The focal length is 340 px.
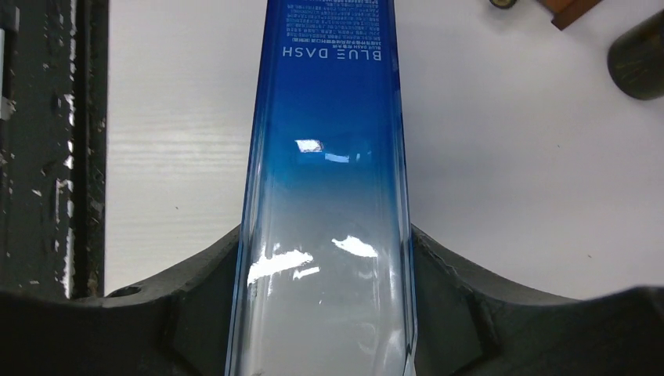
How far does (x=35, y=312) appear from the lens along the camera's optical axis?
0.040 metres

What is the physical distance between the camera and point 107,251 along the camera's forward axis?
0.789 ft

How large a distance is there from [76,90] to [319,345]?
0.274 m

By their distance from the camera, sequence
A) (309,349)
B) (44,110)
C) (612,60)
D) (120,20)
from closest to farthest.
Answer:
(309,349), (44,110), (120,20), (612,60)

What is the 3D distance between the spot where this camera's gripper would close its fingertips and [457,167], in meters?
0.184

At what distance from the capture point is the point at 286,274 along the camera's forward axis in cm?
10.9

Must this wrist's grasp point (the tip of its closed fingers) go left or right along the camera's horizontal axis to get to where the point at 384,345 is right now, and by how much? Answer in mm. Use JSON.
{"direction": "right", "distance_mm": 18}

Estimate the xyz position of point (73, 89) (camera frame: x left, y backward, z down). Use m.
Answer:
(0.196, -0.255, -0.076)

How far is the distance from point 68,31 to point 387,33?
262mm

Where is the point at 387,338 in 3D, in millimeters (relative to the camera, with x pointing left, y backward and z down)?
(-17, -103, 46)

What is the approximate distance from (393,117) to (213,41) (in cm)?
21.2

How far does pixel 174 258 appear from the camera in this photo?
246mm

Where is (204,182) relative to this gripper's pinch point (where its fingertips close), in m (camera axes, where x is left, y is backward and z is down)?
(0.094, -0.109, -0.022)

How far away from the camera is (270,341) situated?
4.03 inches

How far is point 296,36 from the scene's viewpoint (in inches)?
5.62

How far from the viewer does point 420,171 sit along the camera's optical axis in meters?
0.286

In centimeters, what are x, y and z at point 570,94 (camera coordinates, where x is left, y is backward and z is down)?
(-23.0, -32.2, -9.1)

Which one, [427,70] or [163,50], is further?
[427,70]

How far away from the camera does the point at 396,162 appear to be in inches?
4.91

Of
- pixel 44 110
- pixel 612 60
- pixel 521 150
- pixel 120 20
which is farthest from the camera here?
pixel 612 60

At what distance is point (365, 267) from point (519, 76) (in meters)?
0.296

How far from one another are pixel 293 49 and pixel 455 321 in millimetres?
117

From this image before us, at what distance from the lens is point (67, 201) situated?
0.790 feet

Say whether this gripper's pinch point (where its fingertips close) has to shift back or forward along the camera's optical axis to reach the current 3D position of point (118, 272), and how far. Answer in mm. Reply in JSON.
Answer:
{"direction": "forward", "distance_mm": 90}

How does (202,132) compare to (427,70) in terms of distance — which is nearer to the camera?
(202,132)

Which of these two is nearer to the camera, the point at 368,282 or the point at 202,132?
the point at 368,282

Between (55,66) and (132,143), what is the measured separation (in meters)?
0.084
